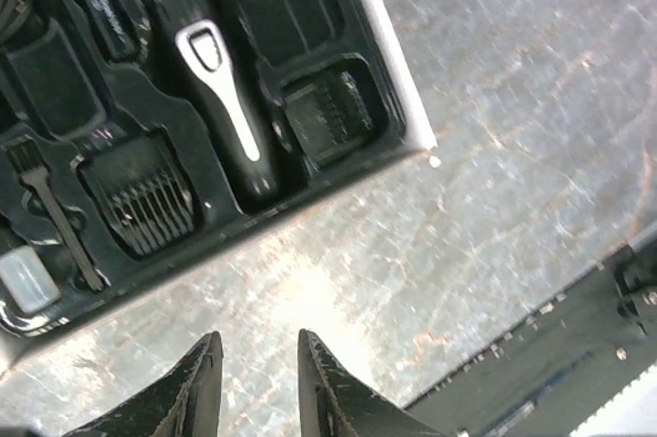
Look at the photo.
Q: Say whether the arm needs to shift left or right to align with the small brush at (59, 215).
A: Left.
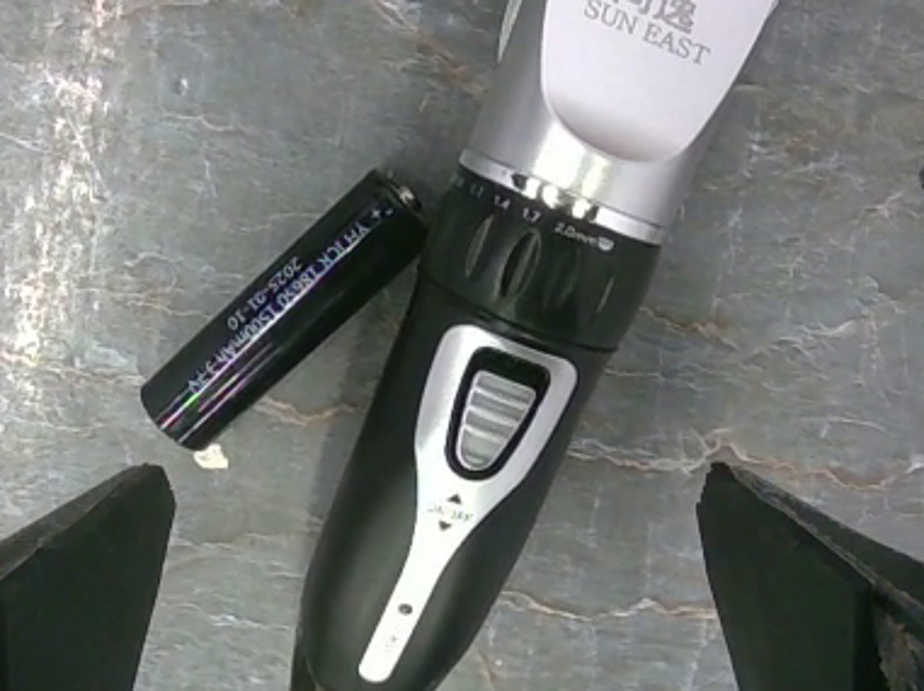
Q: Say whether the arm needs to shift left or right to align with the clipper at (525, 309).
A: Right.
